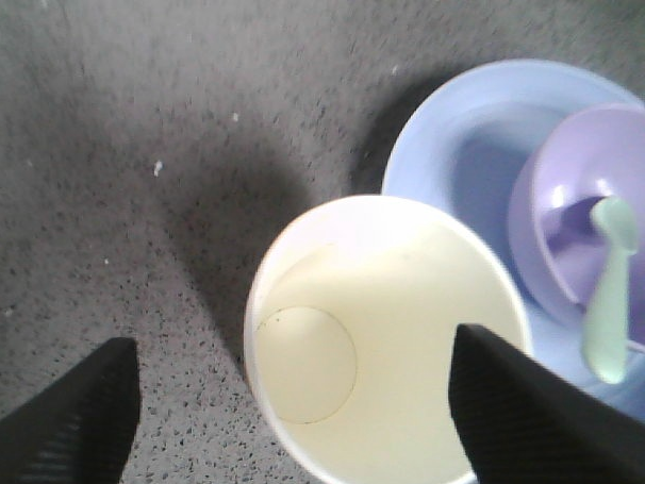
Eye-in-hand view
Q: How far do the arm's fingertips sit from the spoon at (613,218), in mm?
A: 273 millimeters
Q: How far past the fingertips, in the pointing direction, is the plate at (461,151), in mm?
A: 207 millimeters
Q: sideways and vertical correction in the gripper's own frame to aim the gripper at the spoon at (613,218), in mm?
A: Right by 191 millimeters, down by 36 millimeters
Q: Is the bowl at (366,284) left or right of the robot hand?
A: Right
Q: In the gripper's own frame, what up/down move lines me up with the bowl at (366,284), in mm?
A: Down by 28 millimeters
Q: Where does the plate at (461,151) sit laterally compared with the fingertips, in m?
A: Right by 0.102 meters
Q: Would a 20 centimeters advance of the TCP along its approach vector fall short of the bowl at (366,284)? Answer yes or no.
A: No
